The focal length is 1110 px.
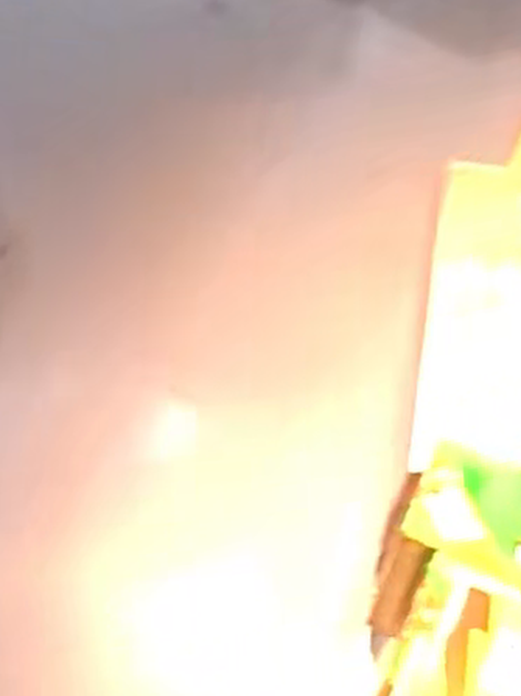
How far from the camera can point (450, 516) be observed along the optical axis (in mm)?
968

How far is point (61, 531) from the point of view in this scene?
6.003 ft

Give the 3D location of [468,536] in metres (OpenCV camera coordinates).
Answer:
(0.180, 0.163, 0.950)

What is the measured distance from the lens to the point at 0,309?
6.200 ft

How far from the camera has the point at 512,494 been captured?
973mm

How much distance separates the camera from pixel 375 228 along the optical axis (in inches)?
85.84

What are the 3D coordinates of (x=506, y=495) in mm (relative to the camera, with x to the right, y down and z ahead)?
(217, 131, 972)

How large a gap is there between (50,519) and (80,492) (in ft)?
0.222

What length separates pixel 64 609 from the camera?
1.779m

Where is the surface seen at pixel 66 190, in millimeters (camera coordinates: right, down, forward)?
(-348, -280, 2001)

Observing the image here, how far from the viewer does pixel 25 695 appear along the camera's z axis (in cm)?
169.6

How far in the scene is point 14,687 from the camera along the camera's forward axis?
169.7cm

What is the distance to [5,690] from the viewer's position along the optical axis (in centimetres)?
169.0
